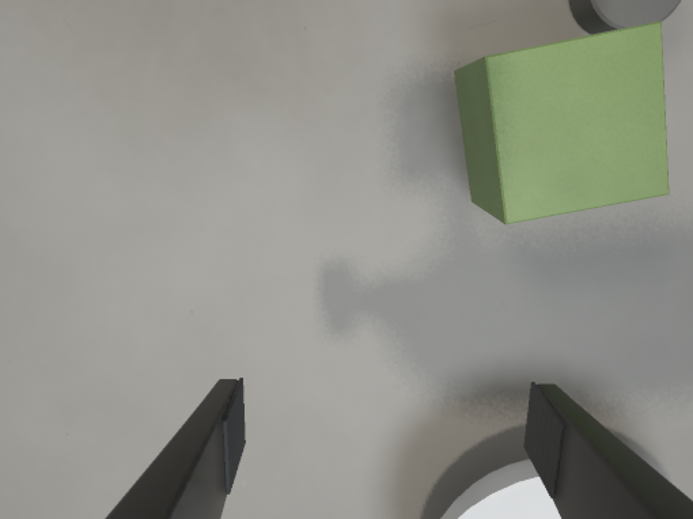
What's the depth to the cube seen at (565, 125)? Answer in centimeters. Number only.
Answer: 17.5
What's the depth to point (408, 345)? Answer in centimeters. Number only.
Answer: 25.3
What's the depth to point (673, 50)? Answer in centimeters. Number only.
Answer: 22.0
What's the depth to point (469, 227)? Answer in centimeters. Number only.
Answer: 23.9
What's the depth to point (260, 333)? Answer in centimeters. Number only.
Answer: 25.2
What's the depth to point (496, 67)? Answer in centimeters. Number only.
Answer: 17.1
